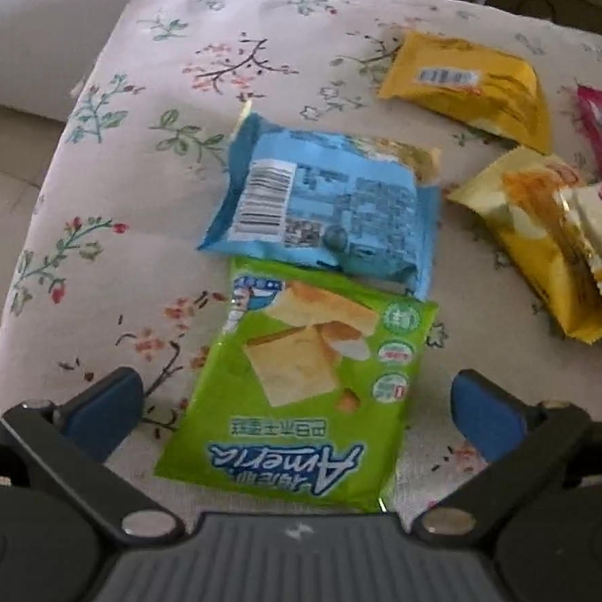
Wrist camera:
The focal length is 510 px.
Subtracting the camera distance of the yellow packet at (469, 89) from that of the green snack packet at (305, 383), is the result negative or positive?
negative
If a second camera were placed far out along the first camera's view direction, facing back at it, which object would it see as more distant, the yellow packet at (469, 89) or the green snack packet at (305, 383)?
the green snack packet
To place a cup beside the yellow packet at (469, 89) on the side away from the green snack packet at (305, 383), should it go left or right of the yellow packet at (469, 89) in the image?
right
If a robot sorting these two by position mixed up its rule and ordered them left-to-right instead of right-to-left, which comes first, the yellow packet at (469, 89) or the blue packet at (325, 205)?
the blue packet
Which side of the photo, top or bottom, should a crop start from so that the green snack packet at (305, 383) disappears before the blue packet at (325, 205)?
bottom
